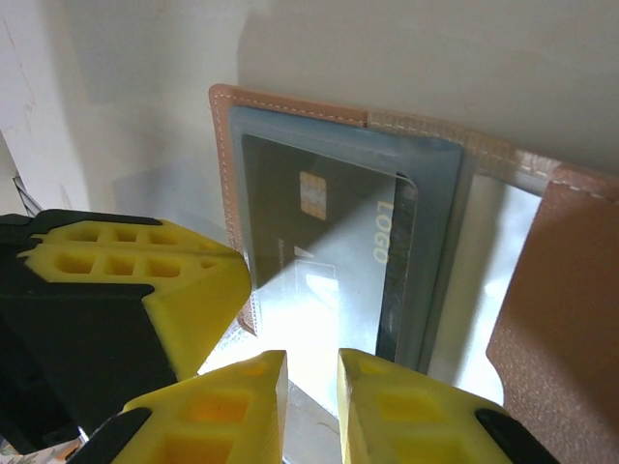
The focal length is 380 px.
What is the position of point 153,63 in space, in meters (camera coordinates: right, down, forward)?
(-0.061, -0.067, 0.149)

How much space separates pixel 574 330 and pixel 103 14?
202mm

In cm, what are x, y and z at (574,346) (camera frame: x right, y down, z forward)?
(5.0, 2.1, 7.0)

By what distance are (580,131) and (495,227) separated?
2.3cm

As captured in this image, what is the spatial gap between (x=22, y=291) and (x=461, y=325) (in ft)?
0.360

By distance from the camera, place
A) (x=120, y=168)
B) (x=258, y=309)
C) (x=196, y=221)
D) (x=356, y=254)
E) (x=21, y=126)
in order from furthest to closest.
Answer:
(x=21, y=126) > (x=120, y=168) > (x=196, y=221) > (x=258, y=309) > (x=356, y=254)

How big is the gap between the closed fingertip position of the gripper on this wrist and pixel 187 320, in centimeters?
4.3

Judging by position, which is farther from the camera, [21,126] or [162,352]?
[21,126]

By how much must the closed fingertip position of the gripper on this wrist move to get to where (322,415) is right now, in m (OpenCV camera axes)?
(0.005, 0.046, 0.070)

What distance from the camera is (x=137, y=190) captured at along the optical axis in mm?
216

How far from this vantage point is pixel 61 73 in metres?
0.229

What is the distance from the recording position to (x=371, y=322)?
0.094 m

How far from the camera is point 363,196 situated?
0.081 meters

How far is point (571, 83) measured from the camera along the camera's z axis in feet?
0.200

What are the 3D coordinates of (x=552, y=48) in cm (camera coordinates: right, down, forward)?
(4.0, -3.0, 6.1)

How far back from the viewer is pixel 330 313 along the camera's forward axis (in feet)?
0.347

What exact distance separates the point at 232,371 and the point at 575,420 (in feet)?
0.227

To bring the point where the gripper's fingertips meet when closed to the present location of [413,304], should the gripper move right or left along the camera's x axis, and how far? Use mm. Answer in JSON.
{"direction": "right", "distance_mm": 22}

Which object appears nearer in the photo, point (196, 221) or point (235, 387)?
point (235, 387)

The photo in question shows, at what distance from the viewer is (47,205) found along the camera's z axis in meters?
0.434

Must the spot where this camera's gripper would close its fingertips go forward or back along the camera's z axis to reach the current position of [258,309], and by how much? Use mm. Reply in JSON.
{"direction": "forward", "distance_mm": 46}

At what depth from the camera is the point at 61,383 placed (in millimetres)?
105

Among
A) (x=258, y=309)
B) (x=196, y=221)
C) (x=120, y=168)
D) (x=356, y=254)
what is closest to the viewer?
(x=356, y=254)

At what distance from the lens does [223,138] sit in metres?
0.132

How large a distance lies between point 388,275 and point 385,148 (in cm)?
2.8

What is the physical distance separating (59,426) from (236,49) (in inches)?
5.18

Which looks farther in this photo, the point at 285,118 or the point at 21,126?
the point at 21,126
